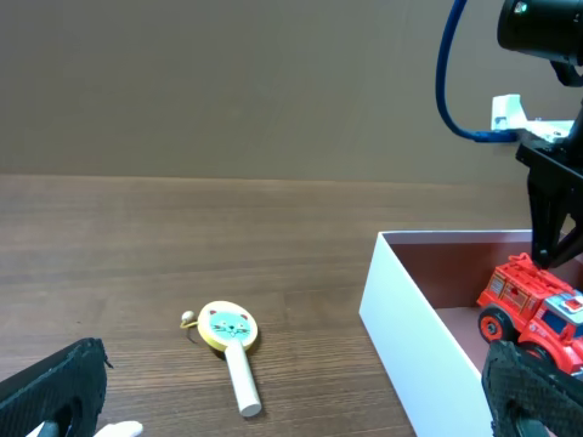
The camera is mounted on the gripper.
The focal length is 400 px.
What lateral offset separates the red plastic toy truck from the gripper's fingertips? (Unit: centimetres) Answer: Right: 19.3 centimetres
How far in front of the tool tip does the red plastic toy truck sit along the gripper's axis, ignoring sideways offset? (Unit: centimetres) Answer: 17.6 centimetres
